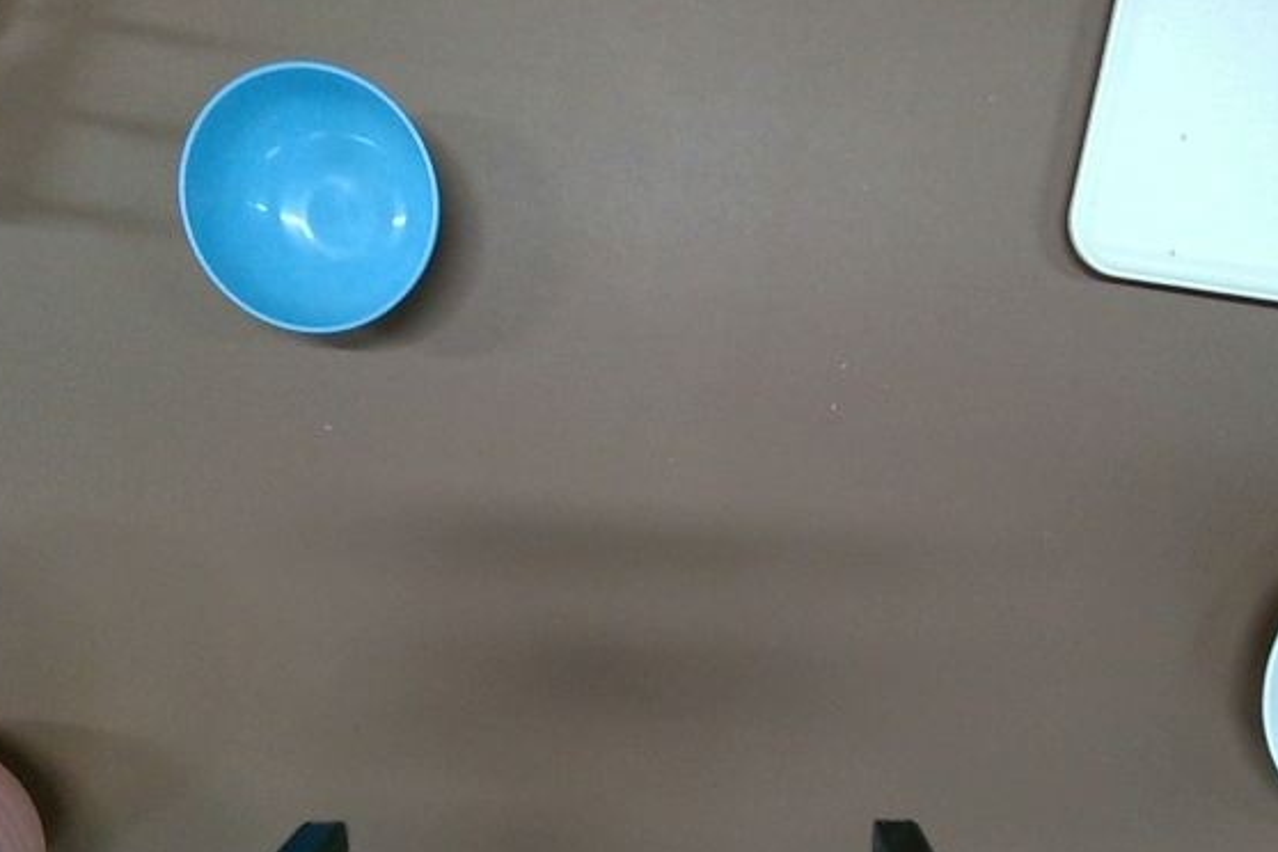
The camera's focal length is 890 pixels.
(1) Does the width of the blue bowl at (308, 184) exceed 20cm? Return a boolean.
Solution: false
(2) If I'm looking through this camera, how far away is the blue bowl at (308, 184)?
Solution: 49.1cm
